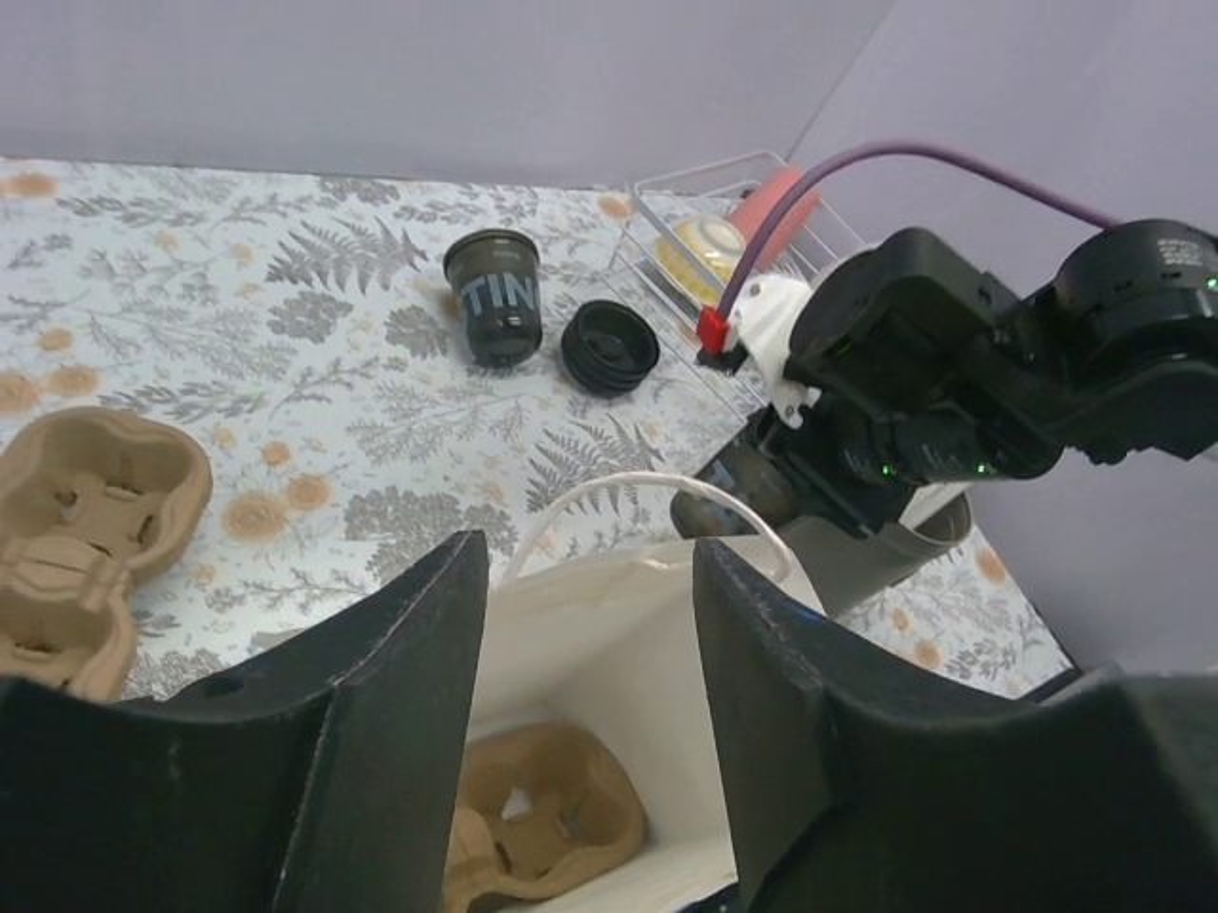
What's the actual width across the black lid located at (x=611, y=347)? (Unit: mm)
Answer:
84
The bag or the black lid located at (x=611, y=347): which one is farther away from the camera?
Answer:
black lid
